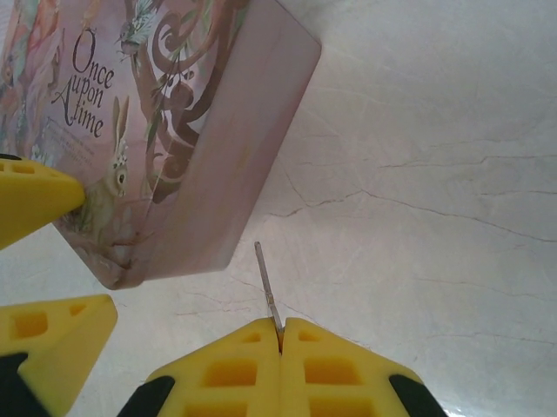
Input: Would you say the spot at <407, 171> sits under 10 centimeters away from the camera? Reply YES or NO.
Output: NO
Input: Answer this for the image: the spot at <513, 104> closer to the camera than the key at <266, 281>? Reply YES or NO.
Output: YES
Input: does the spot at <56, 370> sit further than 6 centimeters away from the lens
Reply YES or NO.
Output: YES
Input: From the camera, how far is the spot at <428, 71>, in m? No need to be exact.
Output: About 0.18 meters.
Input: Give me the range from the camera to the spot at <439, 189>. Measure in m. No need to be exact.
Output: Depth: 0.17 meters.
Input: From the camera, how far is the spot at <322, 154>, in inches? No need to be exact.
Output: It's about 8 inches away.
